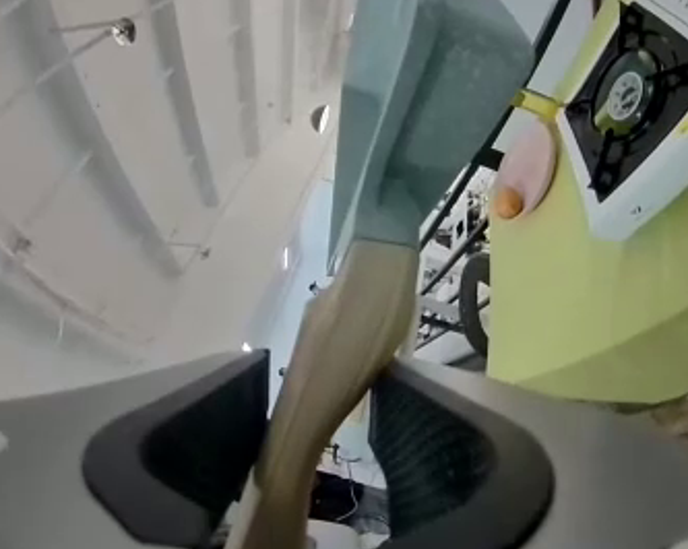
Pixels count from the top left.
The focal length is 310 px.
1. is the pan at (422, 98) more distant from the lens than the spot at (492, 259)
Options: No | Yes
No
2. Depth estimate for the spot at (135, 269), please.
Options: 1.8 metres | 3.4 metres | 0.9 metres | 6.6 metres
3.4 metres
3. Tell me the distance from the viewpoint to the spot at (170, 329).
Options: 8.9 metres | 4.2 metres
4.2 metres
